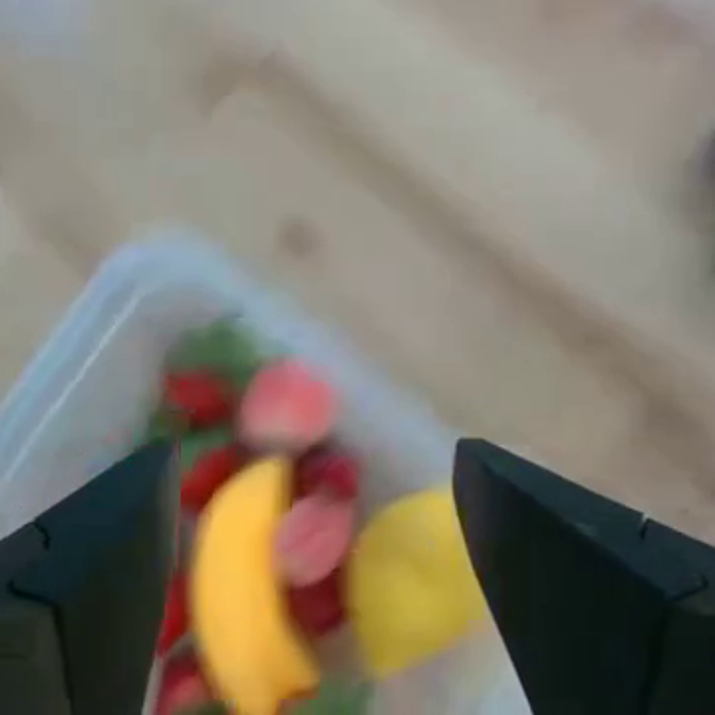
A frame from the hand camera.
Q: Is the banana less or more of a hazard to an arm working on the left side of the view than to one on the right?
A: More
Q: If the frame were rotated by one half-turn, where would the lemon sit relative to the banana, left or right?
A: Left
